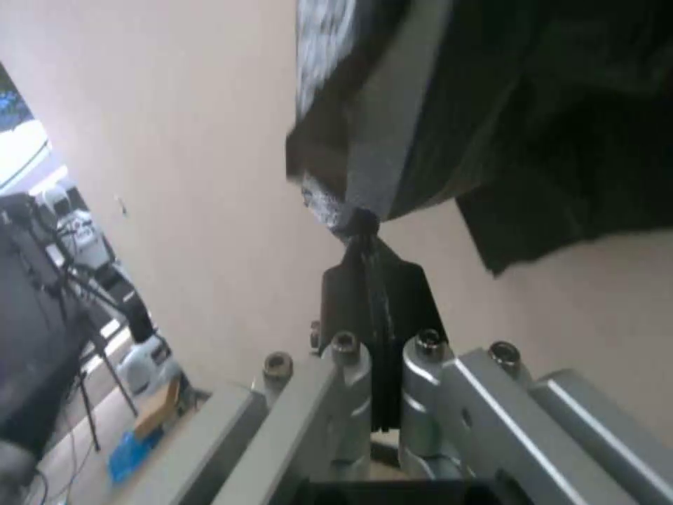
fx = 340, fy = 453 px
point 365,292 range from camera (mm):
124
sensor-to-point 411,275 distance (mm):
127
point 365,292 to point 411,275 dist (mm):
18
